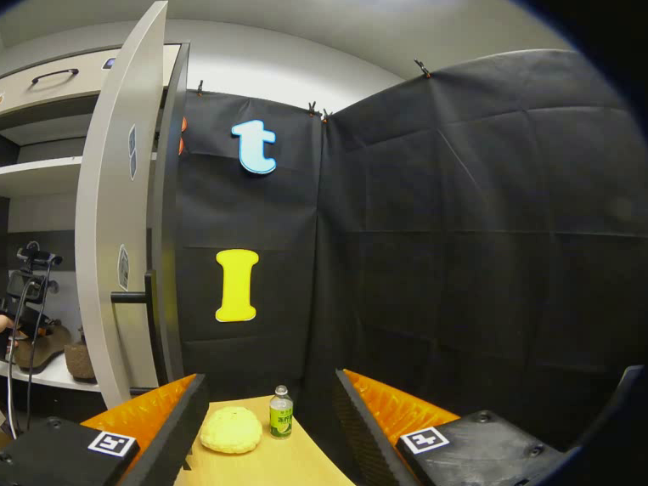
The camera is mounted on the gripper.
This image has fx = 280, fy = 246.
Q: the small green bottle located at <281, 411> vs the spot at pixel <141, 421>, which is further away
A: The small green bottle located at <281, 411>.
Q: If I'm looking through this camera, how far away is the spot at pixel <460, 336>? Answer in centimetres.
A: 66.4 centimetres.
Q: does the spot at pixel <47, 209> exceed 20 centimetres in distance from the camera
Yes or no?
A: Yes.
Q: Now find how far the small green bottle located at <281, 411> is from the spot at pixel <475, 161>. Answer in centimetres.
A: 93.4 centimetres.
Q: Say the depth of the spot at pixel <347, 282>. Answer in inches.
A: 43.1 inches.
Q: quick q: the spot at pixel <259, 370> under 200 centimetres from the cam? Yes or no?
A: Yes.
